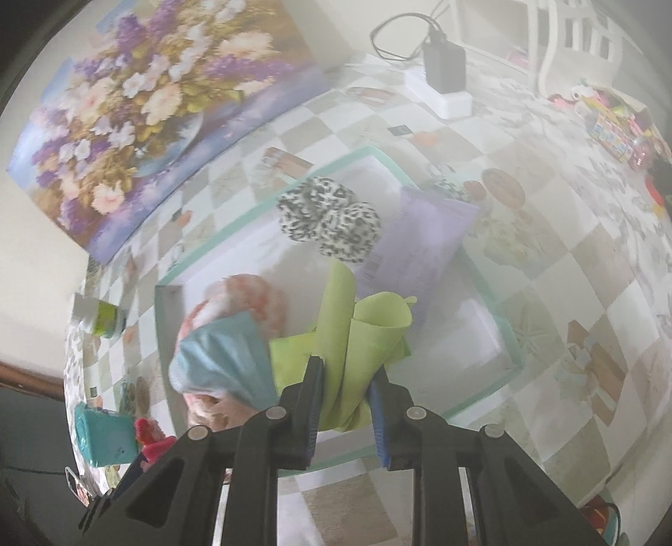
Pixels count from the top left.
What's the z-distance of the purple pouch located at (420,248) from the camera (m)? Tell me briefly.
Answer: Approximately 0.166 m.
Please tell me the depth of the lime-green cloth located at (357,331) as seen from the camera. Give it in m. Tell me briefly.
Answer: It's 0.106 m away.
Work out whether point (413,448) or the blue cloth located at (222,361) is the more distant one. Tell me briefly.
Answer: That's the blue cloth located at (222,361).
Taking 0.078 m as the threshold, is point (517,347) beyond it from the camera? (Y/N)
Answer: Y
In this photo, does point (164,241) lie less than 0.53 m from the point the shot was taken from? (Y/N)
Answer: Y
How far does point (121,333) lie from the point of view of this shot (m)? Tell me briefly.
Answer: Looks like 0.308 m.
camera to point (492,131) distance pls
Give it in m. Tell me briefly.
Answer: 0.224 m from the camera.
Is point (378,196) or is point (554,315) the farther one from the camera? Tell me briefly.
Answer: Point (378,196) is the more distant one.
